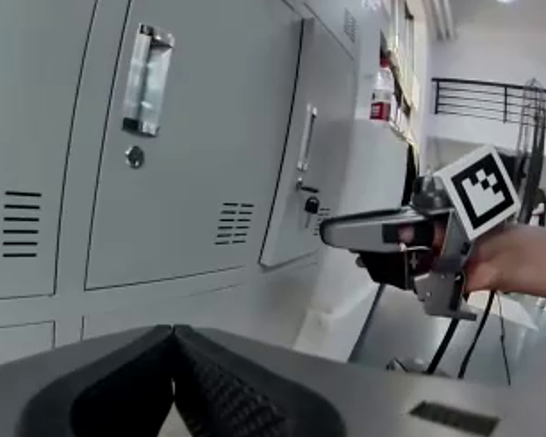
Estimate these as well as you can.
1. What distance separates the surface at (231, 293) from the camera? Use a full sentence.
The scene depth at the surface at (231, 293) is 42.9 centimeters.
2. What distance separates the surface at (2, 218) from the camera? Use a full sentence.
The scene depth at the surface at (2, 218) is 14.0 centimeters.
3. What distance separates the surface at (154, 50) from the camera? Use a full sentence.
The scene depth at the surface at (154, 50) is 21.6 centimeters.
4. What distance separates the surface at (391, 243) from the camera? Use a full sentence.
The scene depth at the surface at (391, 243) is 28.0 centimeters.
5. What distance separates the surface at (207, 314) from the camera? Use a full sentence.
The scene depth at the surface at (207, 314) is 39.6 centimeters.
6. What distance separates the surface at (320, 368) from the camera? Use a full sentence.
The scene depth at the surface at (320, 368) is 8.4 centimeters.
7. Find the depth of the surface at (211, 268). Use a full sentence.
The range from the camera to the surface at (211, 268) is 37.1 centimeters.
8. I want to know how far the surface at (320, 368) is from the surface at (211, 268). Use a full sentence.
A straight line from the surface at (320, 368) to the surface at (211, 268) would be 30.5 centimeters long.
